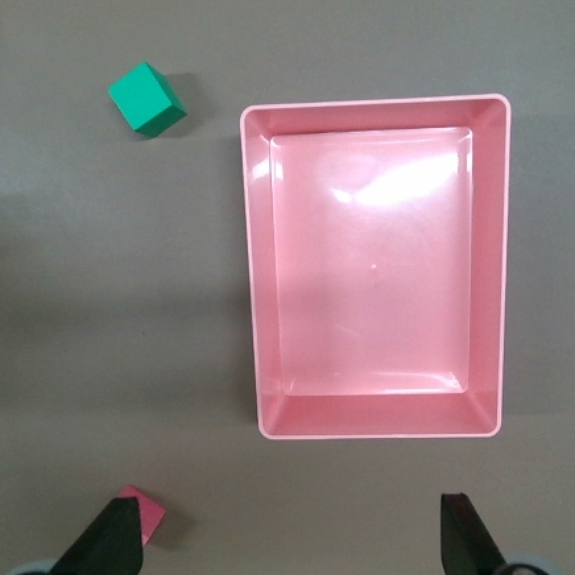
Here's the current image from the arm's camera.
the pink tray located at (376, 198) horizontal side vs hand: right
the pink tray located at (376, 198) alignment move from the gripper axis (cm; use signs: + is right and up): [7, 14]
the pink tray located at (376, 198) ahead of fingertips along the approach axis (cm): 42
